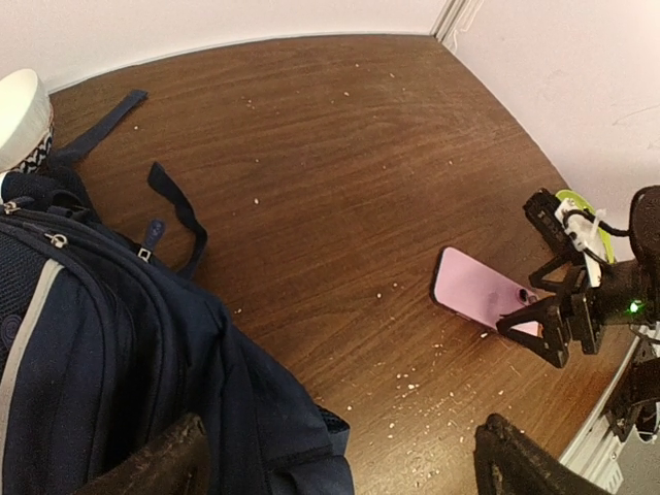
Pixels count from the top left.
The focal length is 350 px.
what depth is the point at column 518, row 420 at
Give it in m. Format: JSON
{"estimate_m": 0.306}
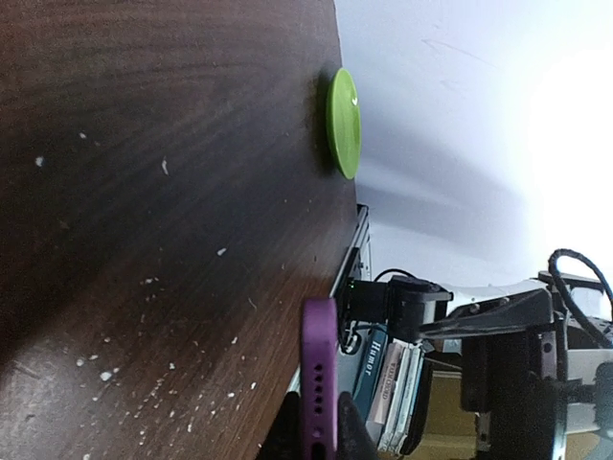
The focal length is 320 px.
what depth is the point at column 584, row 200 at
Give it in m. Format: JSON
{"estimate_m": 0.482}
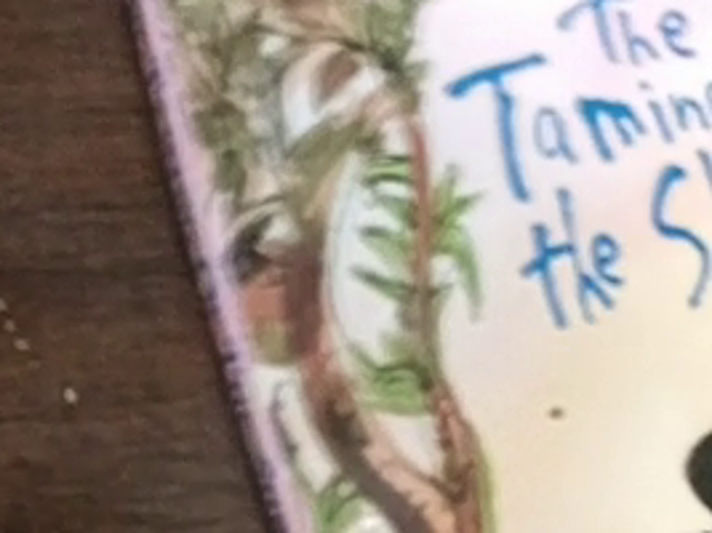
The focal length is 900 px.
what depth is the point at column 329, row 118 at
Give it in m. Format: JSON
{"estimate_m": 0.099}
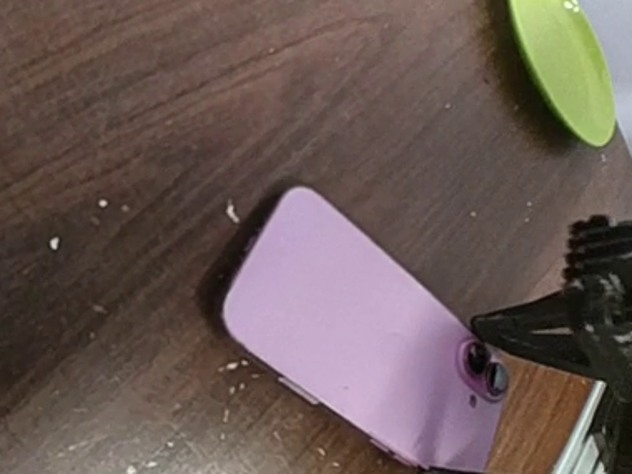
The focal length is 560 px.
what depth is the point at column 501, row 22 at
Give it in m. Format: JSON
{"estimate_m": 0.359}
